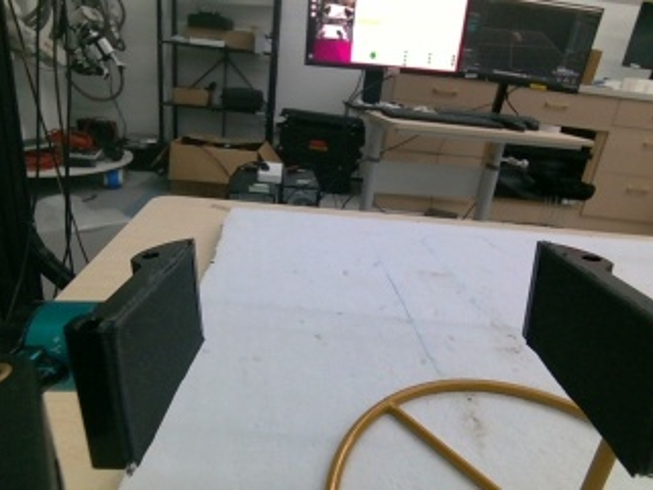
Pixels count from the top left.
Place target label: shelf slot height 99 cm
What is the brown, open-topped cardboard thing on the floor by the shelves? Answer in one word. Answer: Box
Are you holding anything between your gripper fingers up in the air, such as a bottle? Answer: No, no bottle is held.
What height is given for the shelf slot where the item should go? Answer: 99 cm
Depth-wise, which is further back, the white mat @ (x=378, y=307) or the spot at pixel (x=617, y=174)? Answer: the spot at pixel (x=617, y=174)
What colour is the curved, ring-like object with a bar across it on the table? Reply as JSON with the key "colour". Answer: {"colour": "gold"}
